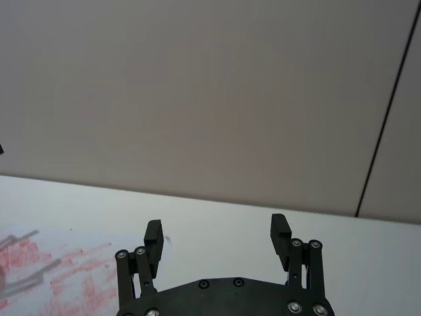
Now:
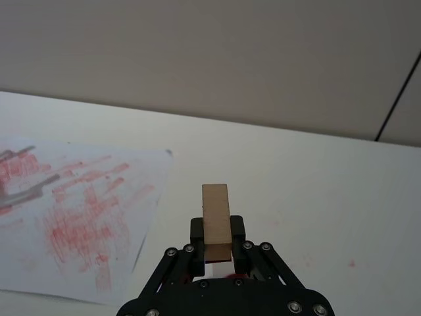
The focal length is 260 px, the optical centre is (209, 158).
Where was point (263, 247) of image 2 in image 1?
on the gripper
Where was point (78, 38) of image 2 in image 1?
[89, 135]
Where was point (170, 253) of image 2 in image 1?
on the gripper
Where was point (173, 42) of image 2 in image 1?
[172, 139]
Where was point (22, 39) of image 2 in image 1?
[38, 135]
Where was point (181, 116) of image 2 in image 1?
[178, 201]
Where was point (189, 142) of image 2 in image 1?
[185, 228]
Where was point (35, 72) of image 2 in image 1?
[45, 162]
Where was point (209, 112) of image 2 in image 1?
[203, 197]
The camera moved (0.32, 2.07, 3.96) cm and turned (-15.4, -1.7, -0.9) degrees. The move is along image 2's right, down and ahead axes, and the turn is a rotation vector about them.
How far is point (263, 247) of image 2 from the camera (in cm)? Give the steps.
Match in image 1: it moves with the camera, so can't triangulate
Estimated depth ≈ 14.6 cm
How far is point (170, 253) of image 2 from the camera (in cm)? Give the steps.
Match in image 1: it moves with the camera, so can't triangulate
Estimated depth ≈ 14.5 cm
